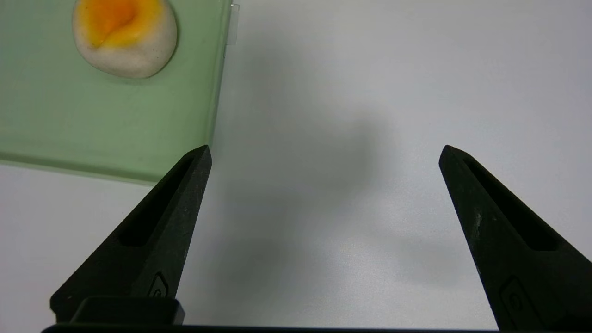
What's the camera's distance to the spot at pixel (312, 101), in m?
0.215 m
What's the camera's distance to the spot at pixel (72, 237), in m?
0.224 m
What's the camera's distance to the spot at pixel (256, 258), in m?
0.214 m
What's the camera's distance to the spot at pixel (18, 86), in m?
0.231 m
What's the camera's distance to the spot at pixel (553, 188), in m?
0.201 m
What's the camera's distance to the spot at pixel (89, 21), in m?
0.193 m
